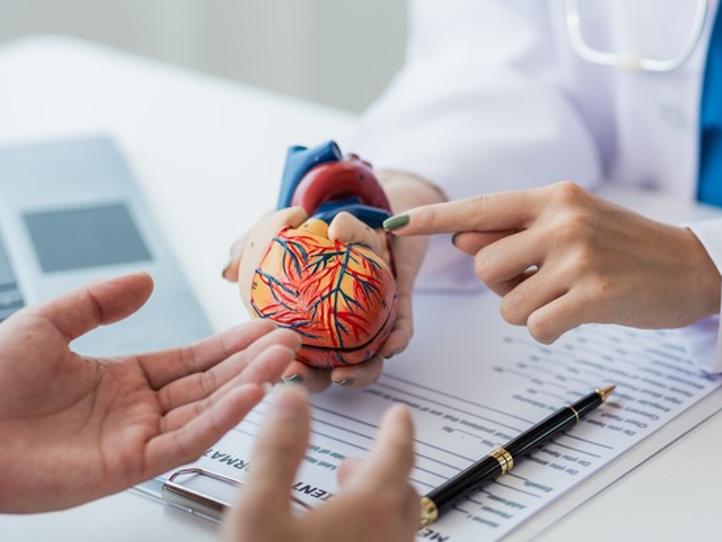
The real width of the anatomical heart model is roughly 8.7 centimeters.
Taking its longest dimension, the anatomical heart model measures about 12.8 centimeters.
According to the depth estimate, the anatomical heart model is 92.2 centimeters from the camera.
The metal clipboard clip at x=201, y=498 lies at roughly 87.6 centimeters from the camera.
